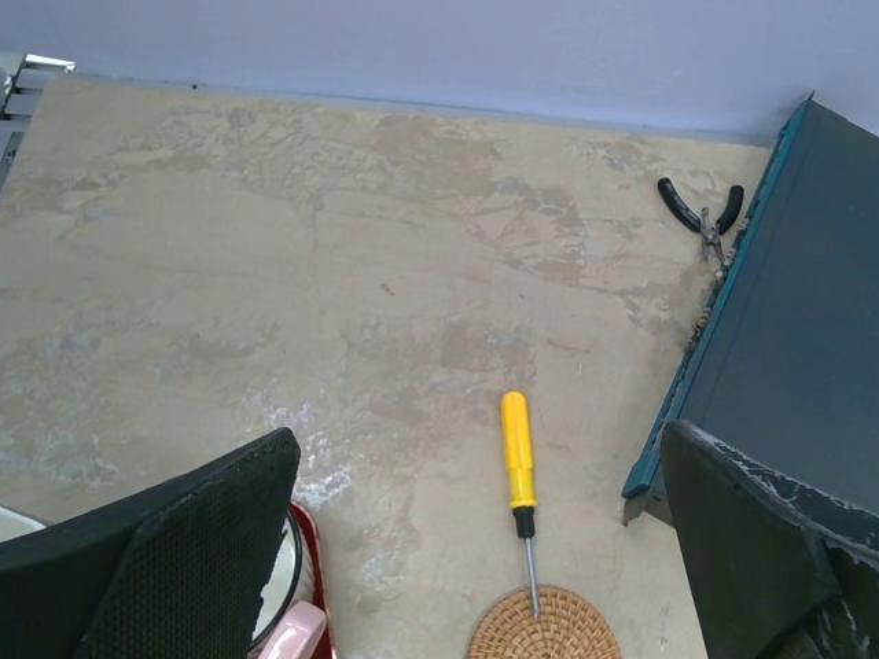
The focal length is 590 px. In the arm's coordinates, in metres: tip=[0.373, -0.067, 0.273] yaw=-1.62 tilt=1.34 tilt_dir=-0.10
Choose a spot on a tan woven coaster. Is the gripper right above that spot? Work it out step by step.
Tan woven coaster: pixel (559, 630)
Where the gripper would land: (427, 569)
Gap right in the picture ≈ 0.083 m
Gap up in the picture ≈ -0.035 m
Picture right, in the arm's axes = (cos(yaw), sin(yaw)) = (cos(-1.62), sin(-1.62)) = (-0.049, -0.999)
Picture up, in the arm's axes = (-sin(yaw), cos(yaw)) = (0.999, -0.049)
Move = gap right × picture right + gap up × picture up = 0.083 × (-0.049, -0.999) + (-0.035) × (0.999, -0.049) = (-0.039, -0.081) m
New position = tip + move = (0.373, -0.067) + (-0.039, -0.081) = (0.334, -0.148) m
Length of the move = √((-0.039)² + (-0.081)²) = 0.090 m
Lined up (within 0.02 m)? 0.090 ≥ 0.02, so no
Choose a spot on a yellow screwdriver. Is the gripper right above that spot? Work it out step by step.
Yellow screwdriver: pixel (515, 418)
Where the gripper would land: (427, 569)
Gap right in the picture ≈ 0.053 m
Gap up in the picture ≈ 0.098 m
Picture right, in the arm's axes = (cos(yaw), sin(yaw)) = (cos(-1.62), sin(-1.62)) = (-0.049, -0.999)
Picture up, in the arm's axes = (-sin(yaw), cos(yaw)) = (0.999, -0.049)
Move = gap right × picture right + gap up × picture up = 0.053 × (-0.049, -0.999) + 0.098 × (0.999, -0.049) = (0.095, -0.058) m
New position = tip + move = (0.373, -0.067) + (0.095, -0.058) = (0.468, -0.125) m
Length of the move = √(0.095² + (-0.058)²) = 0.111 m
Lined up (within 0.02 m)? 0.111 ≥ 0.02, so no
